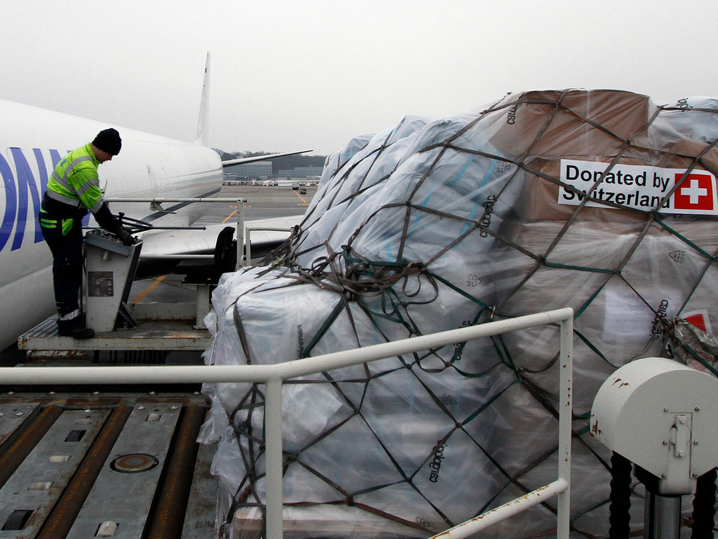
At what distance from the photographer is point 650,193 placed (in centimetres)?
306

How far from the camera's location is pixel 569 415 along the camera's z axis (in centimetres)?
215

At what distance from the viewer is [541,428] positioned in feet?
9.62

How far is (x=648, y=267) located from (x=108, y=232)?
4421 millimetres

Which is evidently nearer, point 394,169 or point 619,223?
point 619,223

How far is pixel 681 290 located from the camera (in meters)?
2.96

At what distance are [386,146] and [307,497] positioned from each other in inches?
79.0

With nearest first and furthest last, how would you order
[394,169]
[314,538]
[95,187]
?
[314,538], [394,169], [95,187]

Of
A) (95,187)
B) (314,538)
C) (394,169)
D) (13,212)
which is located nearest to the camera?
(314,538)

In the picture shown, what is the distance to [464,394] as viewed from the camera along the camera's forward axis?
2.96 metres

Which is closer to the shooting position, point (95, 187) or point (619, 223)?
point (619, 223)

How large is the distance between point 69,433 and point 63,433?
36 millimetres

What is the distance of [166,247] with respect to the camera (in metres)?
11.8

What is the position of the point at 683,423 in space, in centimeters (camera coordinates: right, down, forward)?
(102, 49, 218)

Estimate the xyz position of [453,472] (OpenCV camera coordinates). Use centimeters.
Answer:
(39, 85, 293)

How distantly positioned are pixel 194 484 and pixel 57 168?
9.82 feet

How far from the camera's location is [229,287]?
3.96m

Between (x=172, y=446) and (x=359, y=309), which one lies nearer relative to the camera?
(x=359, y=309)

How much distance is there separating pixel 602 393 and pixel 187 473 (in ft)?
7.15

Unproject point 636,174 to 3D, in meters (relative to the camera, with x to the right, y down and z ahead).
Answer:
(1.22, -0.41, 3.08)

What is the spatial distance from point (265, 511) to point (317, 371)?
139 centimetres

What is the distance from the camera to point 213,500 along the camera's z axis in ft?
11.0

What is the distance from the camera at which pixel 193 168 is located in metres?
15.4
